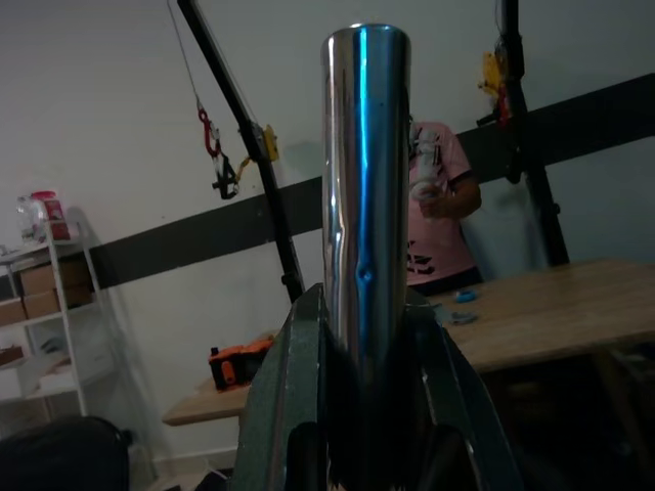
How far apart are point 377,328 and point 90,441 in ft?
3.434

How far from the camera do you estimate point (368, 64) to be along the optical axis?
77 millimetres

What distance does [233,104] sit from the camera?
4.065 feet

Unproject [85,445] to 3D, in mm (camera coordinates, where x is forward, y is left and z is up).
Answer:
(879, 524, -441)

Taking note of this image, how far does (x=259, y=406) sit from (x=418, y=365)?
2.9 cm

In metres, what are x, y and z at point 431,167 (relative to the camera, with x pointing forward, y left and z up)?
(1.175, -0.308, 0.225)

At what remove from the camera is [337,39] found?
0.269ft

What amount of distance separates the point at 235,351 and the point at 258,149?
0.740 m

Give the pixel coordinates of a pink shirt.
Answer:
[438, 243]

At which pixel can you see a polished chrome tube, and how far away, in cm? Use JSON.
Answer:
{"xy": [367, 185], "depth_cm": 7.7}

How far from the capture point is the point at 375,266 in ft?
0.250

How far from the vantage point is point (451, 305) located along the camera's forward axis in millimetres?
1020

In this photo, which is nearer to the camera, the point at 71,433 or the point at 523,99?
the point at 71,433

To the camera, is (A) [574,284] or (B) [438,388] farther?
(A) [574,284]

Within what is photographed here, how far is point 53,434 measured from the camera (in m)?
0.894

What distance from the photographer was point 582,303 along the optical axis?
2.676 ft

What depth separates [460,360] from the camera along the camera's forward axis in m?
0.078

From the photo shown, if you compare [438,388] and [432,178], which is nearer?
[438,388]

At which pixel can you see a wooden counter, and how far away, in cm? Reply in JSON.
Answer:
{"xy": [541, 307], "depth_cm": 84.5}

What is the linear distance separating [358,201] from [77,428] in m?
1.073
